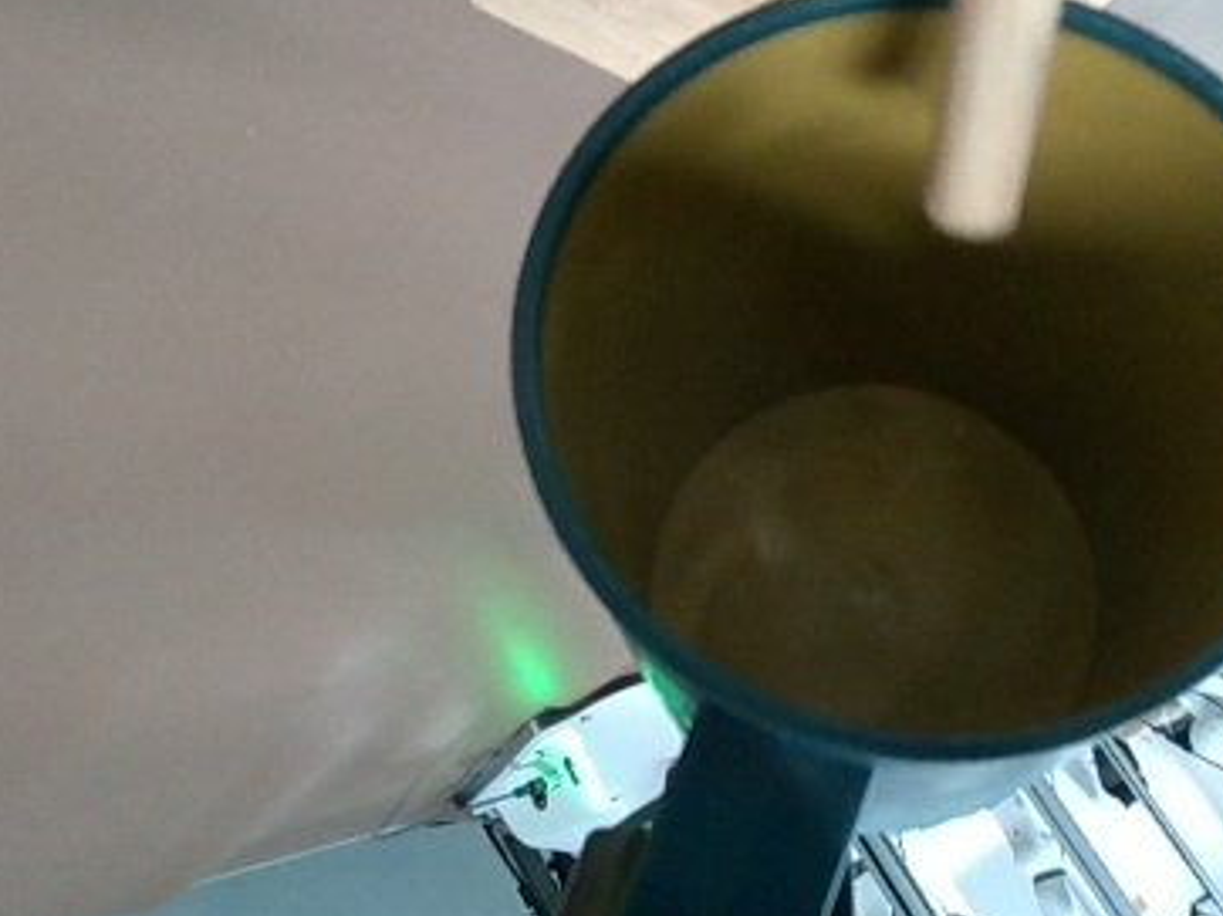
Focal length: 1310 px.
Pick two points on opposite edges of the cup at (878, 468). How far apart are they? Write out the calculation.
Actual size ≈ 6.8 cm
Edge pixels: (601, 123), (1093, 734)
Apparent size = √((1093 − 601)² + (734 − 123)²) = 784 px
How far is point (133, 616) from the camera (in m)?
0.654
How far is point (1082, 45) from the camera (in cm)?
12.1
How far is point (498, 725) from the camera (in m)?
1.144
